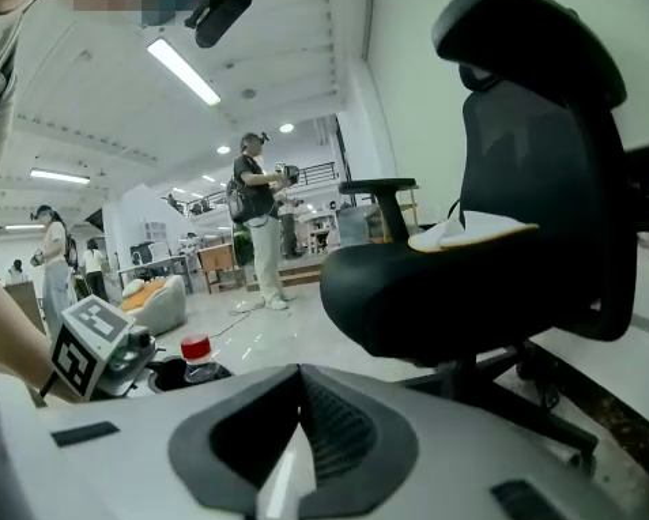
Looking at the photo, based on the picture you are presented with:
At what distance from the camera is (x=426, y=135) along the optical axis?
53.01 inches

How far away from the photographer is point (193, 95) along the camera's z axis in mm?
2183

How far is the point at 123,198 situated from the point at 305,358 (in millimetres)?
6286

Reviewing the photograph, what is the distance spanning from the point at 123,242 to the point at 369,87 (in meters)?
6.231

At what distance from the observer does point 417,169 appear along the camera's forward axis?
1673 millimetres

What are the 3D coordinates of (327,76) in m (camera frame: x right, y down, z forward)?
(0.113, -2.868, 2.614)

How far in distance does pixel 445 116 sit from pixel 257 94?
2.984 meters

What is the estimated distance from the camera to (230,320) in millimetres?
1618

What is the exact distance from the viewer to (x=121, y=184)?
339.1 cm

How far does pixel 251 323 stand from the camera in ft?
4.903

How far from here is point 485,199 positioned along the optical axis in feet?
1.667

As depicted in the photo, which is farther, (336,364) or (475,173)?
(336,364)

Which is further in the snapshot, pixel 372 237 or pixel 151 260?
pixel 151 260

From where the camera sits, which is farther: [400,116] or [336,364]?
[400,116]

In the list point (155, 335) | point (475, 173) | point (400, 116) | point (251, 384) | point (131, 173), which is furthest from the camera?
point (131, 173)

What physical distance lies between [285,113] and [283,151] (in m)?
1.731

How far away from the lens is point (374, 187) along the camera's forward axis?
0.613m

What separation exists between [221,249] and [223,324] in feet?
6.757

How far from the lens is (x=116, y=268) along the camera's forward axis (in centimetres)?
369.9

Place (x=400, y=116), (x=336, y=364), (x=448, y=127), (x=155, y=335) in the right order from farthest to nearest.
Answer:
1. (x=400, y=116)
2. (x=155, y=335)
3. (x=448, y=127)
4. (x=336, y=364)

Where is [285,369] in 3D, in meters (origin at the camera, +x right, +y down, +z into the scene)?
(-0.020, 0.057, 0.097)

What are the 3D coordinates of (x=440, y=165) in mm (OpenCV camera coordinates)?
(819, -659, 1293)

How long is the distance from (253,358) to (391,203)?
37.59 inches
